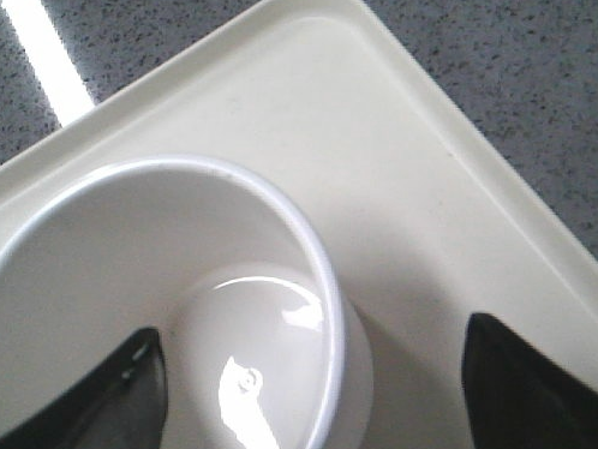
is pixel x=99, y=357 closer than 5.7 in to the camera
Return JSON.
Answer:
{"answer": false}
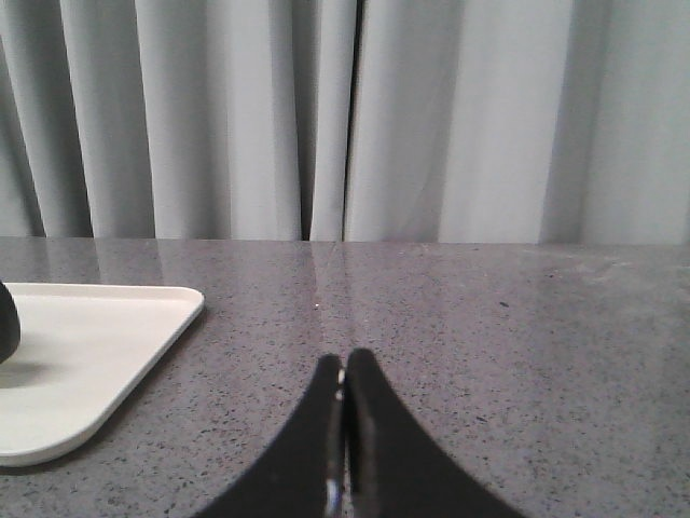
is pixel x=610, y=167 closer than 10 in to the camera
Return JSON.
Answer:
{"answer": false}
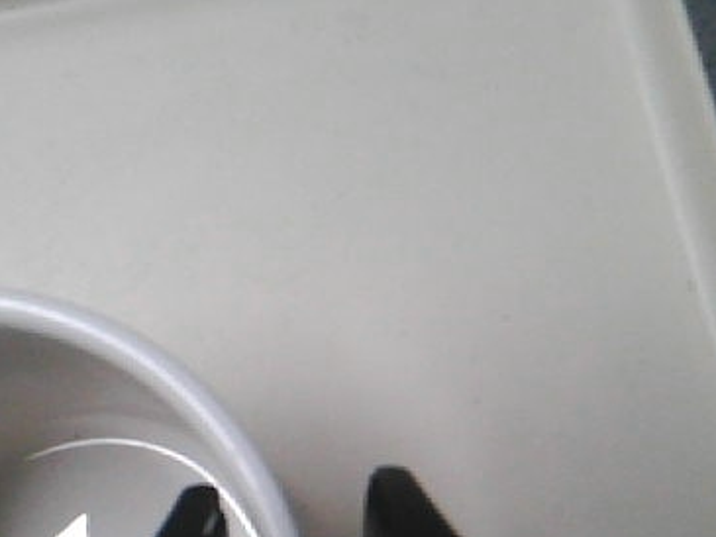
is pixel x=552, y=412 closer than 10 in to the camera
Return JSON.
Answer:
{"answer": true}
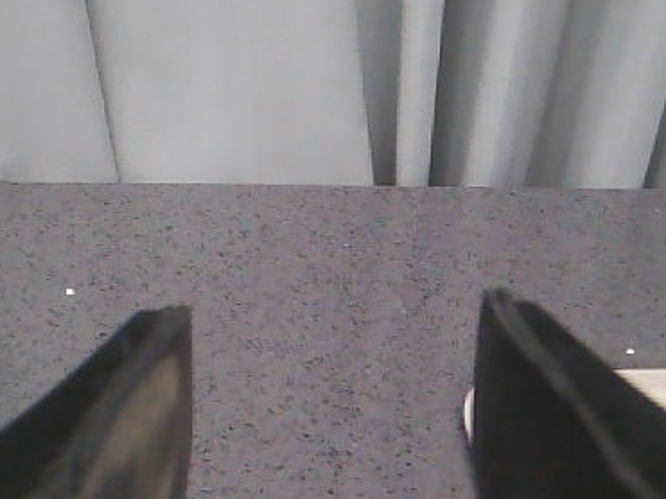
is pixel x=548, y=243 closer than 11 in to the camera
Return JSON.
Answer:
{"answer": false}
